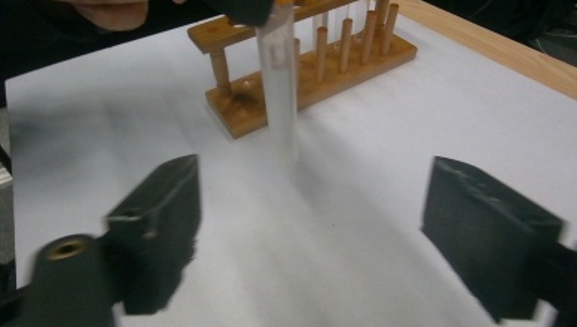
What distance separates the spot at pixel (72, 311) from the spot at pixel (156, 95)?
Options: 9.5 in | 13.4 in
13.4 in
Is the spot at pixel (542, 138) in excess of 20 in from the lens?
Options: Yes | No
No
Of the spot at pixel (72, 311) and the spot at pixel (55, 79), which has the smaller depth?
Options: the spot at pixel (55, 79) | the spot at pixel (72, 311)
the spot at pixel (72, 311)
